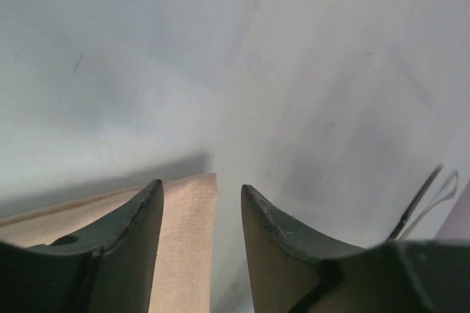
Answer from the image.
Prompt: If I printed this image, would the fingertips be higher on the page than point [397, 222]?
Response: yep

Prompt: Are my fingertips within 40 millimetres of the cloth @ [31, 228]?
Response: nope

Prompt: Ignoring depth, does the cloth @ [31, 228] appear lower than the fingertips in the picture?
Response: yep

